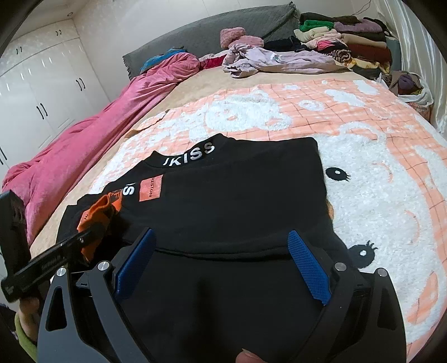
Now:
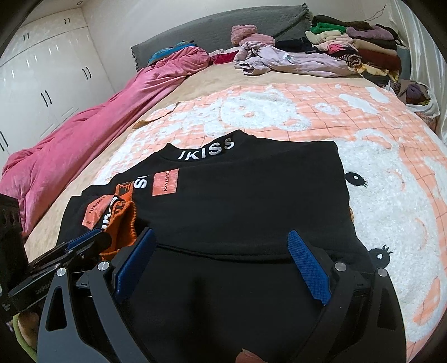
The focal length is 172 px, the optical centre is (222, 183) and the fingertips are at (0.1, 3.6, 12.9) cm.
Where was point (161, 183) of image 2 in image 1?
[147, 189]
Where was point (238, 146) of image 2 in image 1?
[218, 149]
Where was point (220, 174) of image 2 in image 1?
[200, 178]
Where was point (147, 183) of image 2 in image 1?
[134, 190]
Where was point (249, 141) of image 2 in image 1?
[229, 144]
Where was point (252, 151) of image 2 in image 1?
[231, 153]
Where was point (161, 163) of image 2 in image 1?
[149, 170]
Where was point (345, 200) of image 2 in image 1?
[323, 196]
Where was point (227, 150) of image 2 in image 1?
[207, 154]
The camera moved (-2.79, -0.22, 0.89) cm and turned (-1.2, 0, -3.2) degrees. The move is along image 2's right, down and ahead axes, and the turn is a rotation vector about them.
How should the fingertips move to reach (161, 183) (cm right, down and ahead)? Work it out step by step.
Match in image 1: (147, 189)
Lens distortion: too large to triangulate
Depth ≈ 24.4 cm
Right of the camera ≈ -9.1 cm
Down from the camera ≈ 0.0 cm
From the fingertips = (right, down, depth) - fingertips = (-9.1, 0.0, 24.4) - (0.1, 3.6, 12.9) = (-9.2, -3.6, 11.5) cm
Would the fingertips close on that exact spot? no
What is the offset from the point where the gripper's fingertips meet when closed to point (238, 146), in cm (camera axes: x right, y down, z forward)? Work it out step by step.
Match in image 1: (218, 149)
Lens distortion: small
Without the rotation = (218, 149) rotated by (1.2, 0, 3.2) degrees = (220, 145)
Disparity in x = 220 - 238 = -18 px
Pixels from centre = 220 - 222 = -2 px
Depth = (focal length · move right - pixels from centre · move ahead) / disparity = (172 · (-2.79) - (-2) · 0.89) / (-18) = (-479.88 - (-1.78)) / (-18) = -478.1 / (-18) = 26.6 cm
Right of the camera ≈ 2.5 cm
Down from the camera ≈ -5.9 cm
From the fingertips = (right, down, depth) - fingertips = (2.5, -5.9, 26.6) - (0.1, 3.6, 12.9) = (2.4, -9.5, 13.7) cm
Would the fingertips close on that exact spot? no
